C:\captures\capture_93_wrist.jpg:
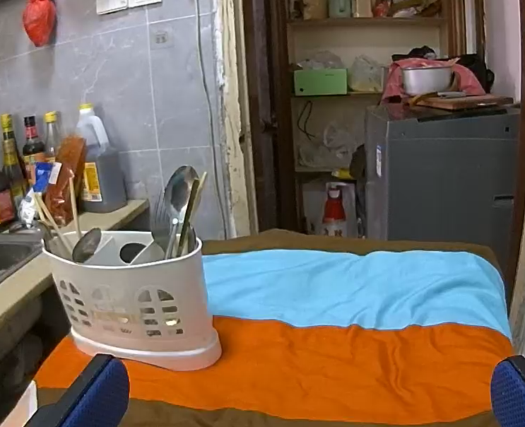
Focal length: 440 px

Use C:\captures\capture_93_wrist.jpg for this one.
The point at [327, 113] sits 2.10 meters from the camera.
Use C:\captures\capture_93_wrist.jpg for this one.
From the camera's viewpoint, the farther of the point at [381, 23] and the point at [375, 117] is the point at [381, 23].
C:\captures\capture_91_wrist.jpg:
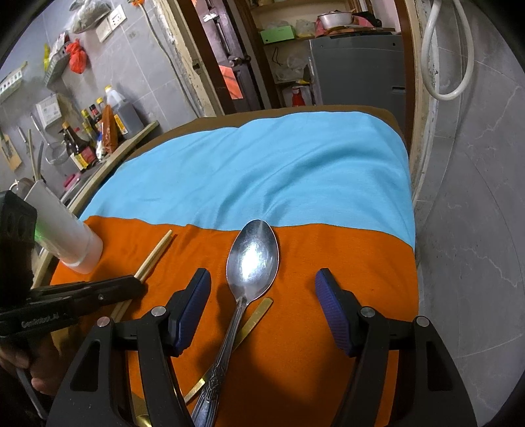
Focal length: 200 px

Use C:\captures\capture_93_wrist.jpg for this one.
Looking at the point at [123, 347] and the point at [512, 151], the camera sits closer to the point at [123, 347].
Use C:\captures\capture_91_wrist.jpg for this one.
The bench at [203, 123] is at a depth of 0.31 meters.
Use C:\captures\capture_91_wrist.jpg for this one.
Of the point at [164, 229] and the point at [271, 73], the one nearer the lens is the point at [164, 229].
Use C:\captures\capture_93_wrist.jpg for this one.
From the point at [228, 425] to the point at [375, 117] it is 1.23 meters.
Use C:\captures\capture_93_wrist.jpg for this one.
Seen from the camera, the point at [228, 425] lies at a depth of 0.34 meters.
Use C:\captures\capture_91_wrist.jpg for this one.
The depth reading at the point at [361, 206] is 0.14 meters.
